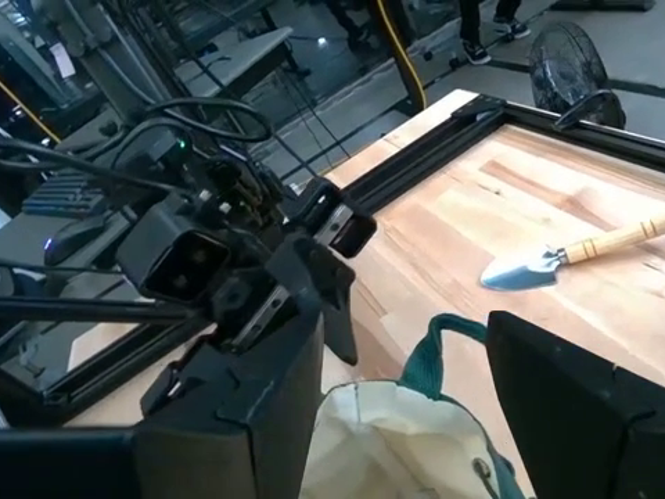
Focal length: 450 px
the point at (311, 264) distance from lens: 26.3 cm
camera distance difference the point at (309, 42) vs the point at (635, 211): 317.8 cm
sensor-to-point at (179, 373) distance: 27.8 cm
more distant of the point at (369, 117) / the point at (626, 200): the point at (369, 117)
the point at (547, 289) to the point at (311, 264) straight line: 25.0 cm
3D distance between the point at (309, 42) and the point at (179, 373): 373.3 cm
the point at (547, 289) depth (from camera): 39.6 cm
